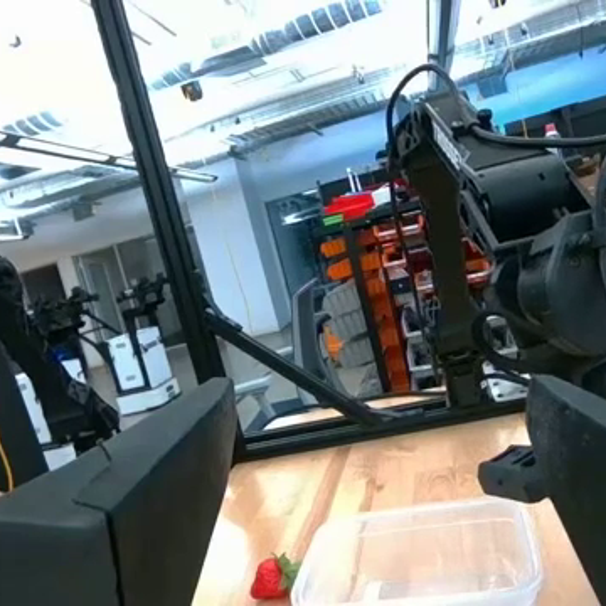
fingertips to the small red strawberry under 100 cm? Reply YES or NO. YES
